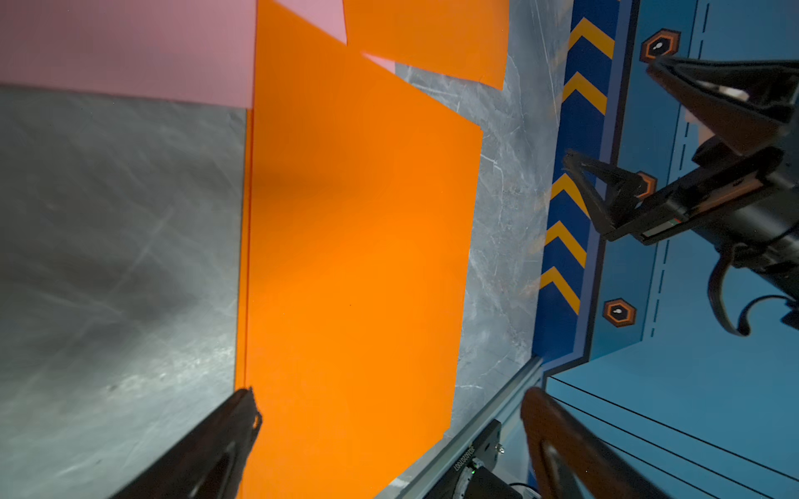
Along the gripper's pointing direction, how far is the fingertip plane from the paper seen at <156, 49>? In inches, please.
2.5 in

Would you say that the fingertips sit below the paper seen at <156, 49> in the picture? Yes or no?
Yes

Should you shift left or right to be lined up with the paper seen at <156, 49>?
Left

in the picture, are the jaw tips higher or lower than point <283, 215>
Lower

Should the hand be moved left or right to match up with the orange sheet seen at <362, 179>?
Left

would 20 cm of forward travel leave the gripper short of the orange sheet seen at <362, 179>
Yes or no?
No

